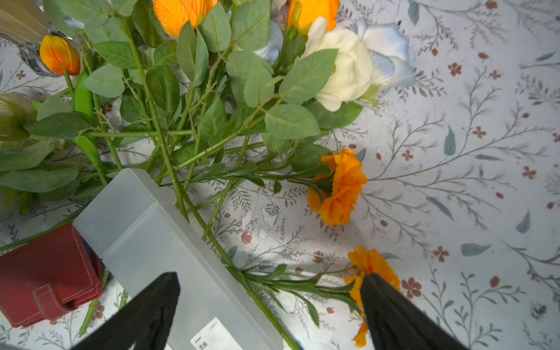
The lateral offset of the frosted plastic box located at <144, 241> from the gripper fingertips is 110 mm left.
The side-to-side move that centers the gripper on the orange bud located at <59, 57> is 259 mm left.
Seen from the wrist camera, the white label located at <213, 338> is offset from the fingertips by 50 mm left.
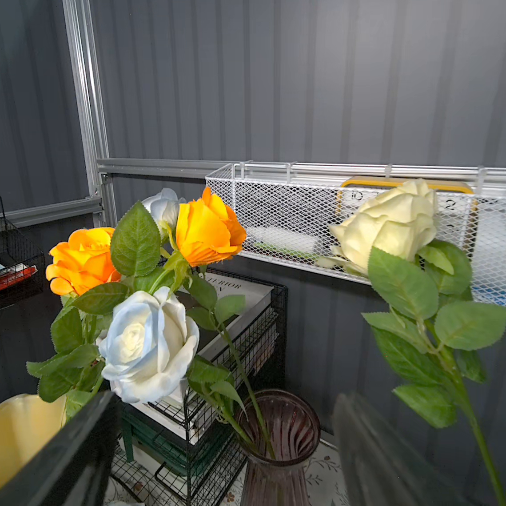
The lateral offset of the blue-white rose located at <149, 346> from the gripper fingertips is 60 mm left.
The side-to-side move that centers the gripper on the purple vase located at <276, 484> is 48 mm right.
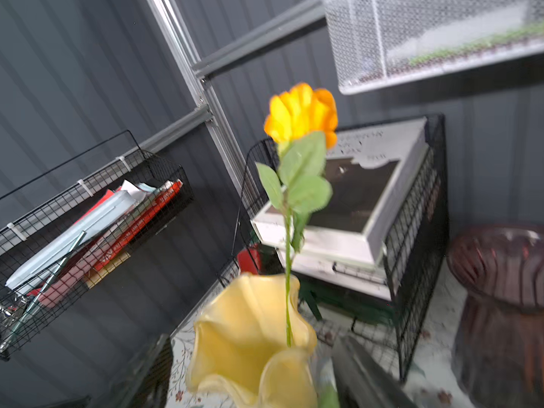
The lateral offset of the stem located at <289, 214> from the gripper fingertips is 31 mm right.
The side-to-side move that centers the gripper on the orange bloom located at <304, 113> is 45 mm right.
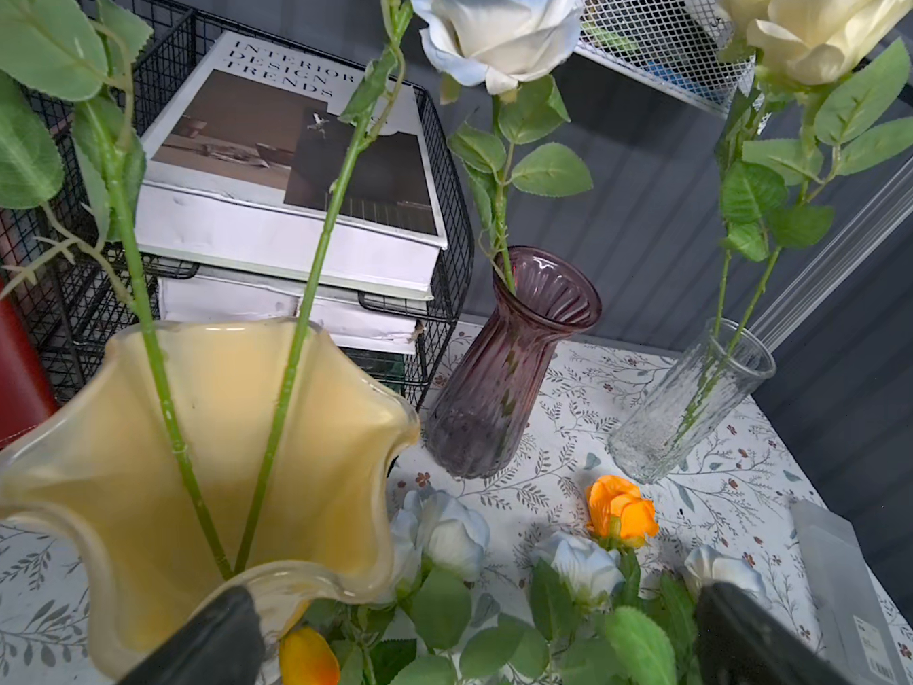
The lateral offset of the orange bud located at <308, 664> from the gripper fingertips is 108 mm left.
The side-to-side move that centers the gripper on the yellow vase located at <82, 480> is 146 mm left.
